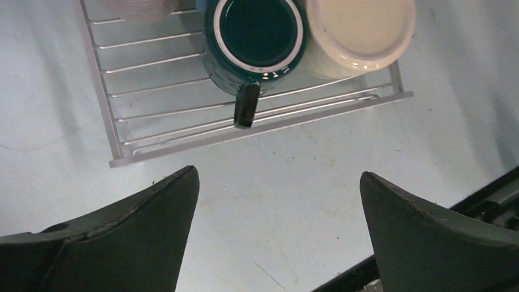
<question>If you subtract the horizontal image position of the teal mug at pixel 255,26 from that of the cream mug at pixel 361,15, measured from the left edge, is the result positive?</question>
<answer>Yes.</answer>
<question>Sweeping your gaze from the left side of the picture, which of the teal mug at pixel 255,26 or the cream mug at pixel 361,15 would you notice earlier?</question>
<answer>The teal mug.</answer>
